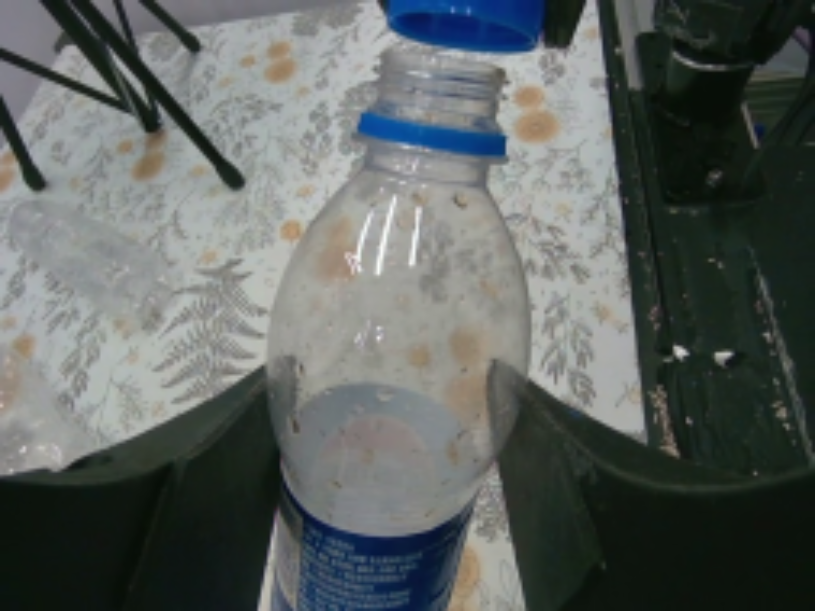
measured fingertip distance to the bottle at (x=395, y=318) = 5.9 cm
